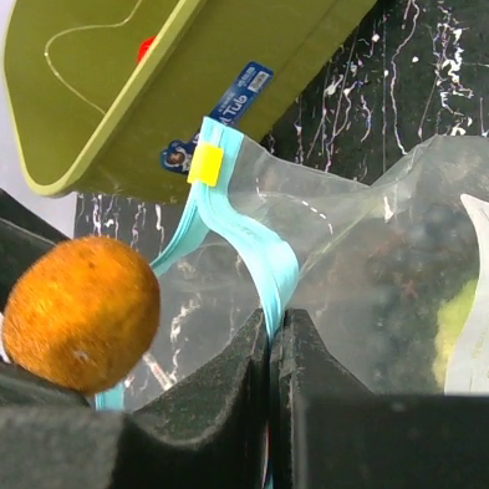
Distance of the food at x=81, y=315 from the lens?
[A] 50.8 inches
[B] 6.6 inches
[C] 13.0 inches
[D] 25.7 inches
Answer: [B] 6.6 inches
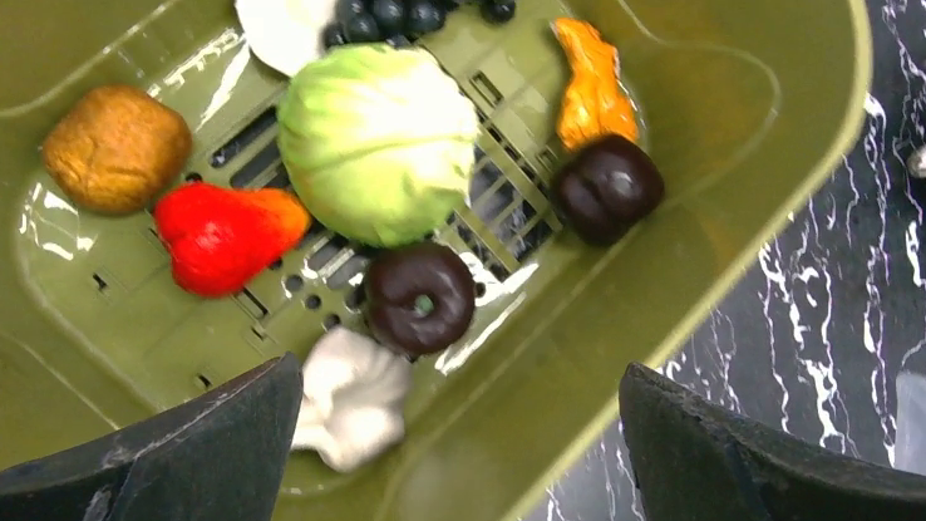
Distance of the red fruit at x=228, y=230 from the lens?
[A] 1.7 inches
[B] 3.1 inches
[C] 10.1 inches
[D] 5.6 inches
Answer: [C] 10.1 inches
